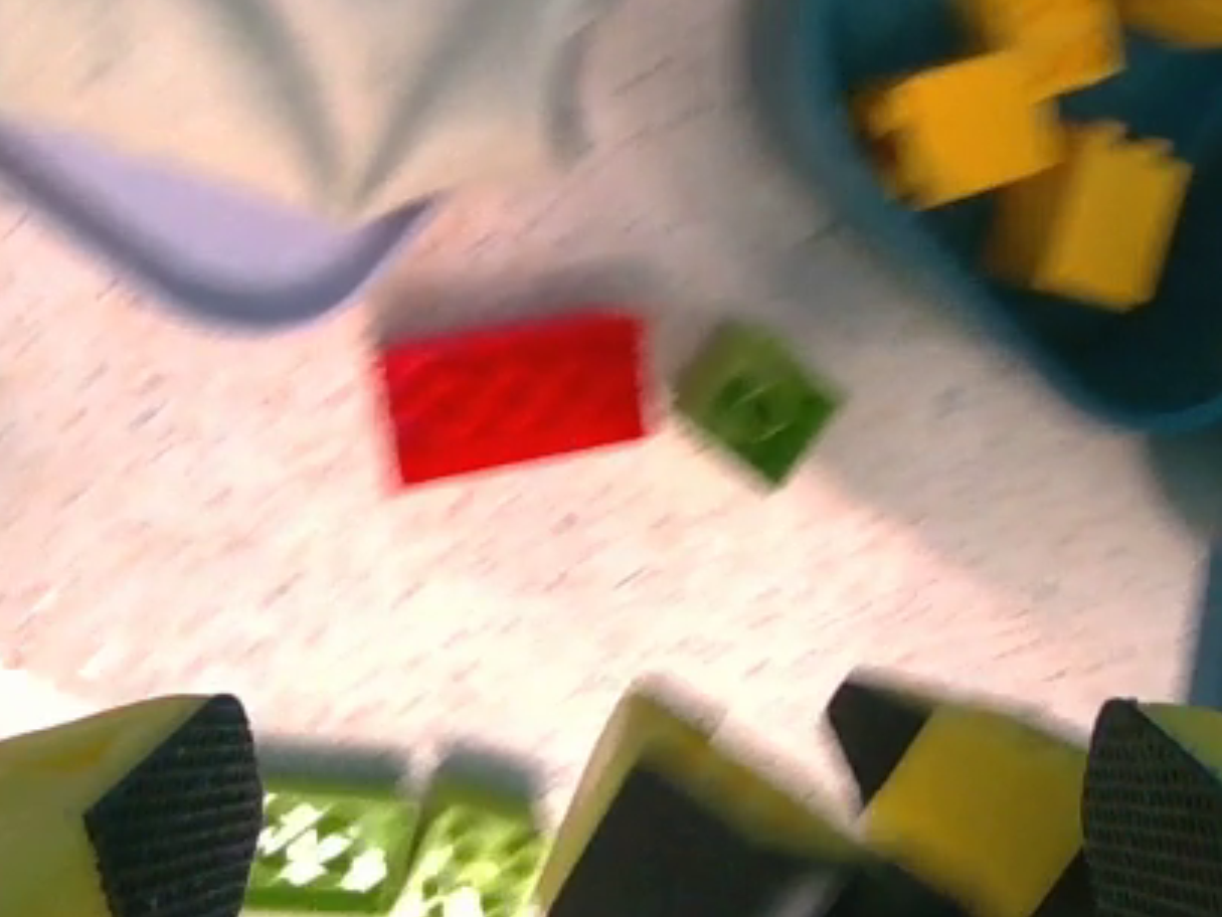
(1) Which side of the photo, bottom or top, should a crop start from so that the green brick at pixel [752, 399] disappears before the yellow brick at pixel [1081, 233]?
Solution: bottom
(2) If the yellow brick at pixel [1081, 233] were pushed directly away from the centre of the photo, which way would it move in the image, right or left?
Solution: right
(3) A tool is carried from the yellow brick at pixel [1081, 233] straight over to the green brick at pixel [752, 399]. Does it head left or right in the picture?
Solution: left
